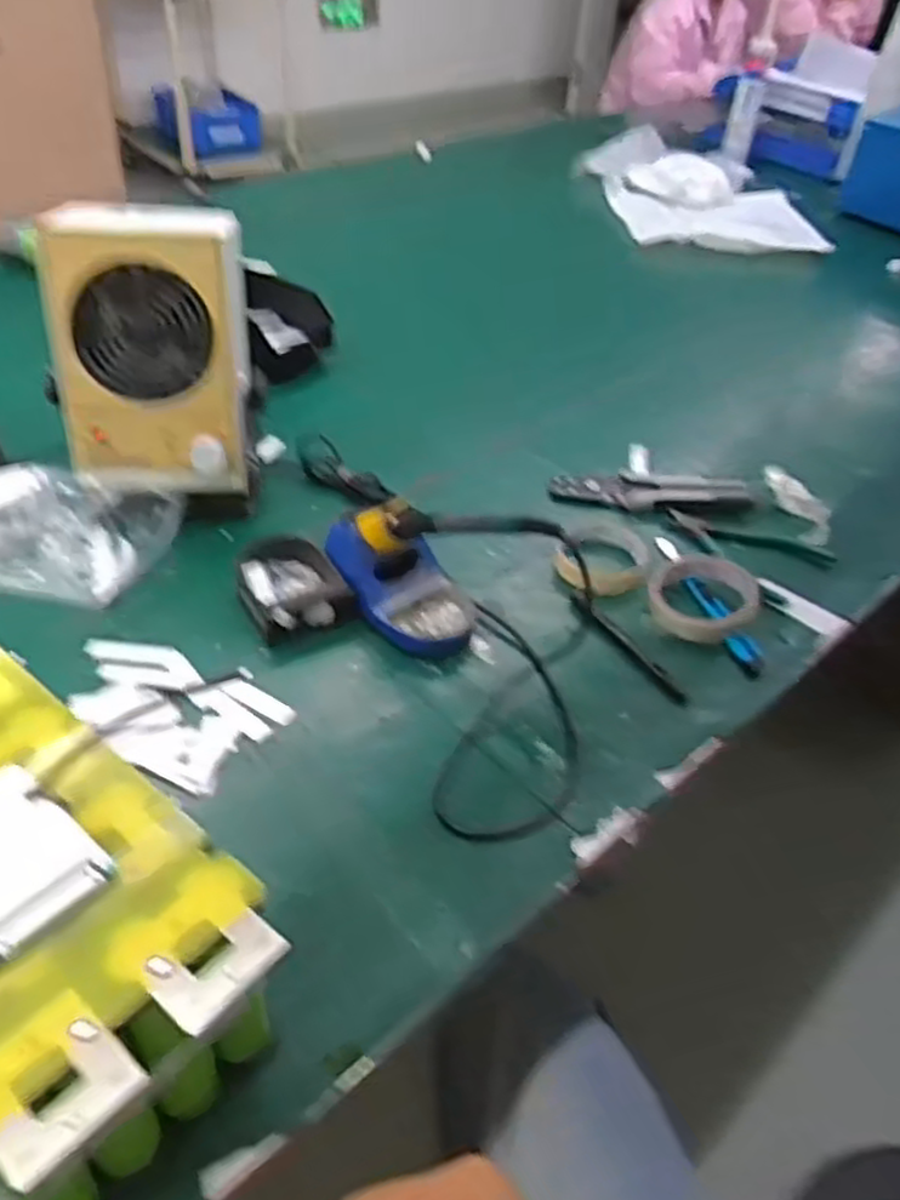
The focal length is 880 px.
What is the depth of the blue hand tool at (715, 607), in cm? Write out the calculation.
Opposite edges: (662, 536), (760, 675)
Real size across the view ≈ 15.2 cm
Size in pixels = sqrt((760 - 662)^2 + (675 - 536)^2) = 170 px
Distance = focal length * real size / size in pixels = 880 * 15.2 / 170 = 78.7 cm
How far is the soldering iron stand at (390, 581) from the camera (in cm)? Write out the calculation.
Opposite edges: (354, 514), (450, 657)
Real size across the view ≈ 14.1 cm
Size in pixels = sqrt((450 - 354)^2 + (657 - 514)^2) = 172 px
Distance = focal length * real size / size in pixels = 880 * 14.1 / 172 = 72.1 cm
